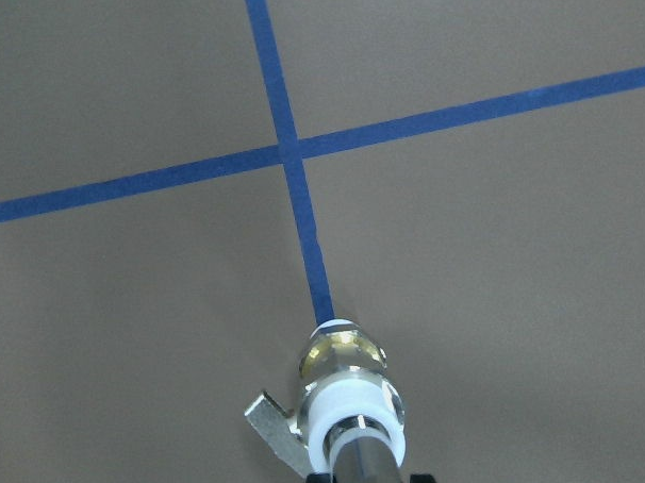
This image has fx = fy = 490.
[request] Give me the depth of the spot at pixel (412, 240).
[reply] 251 mm
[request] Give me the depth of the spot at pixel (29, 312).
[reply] 261 mm
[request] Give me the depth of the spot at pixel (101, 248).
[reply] 256 mm
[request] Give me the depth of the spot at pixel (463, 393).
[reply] 259 mm
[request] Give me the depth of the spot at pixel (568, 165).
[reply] 245 mm
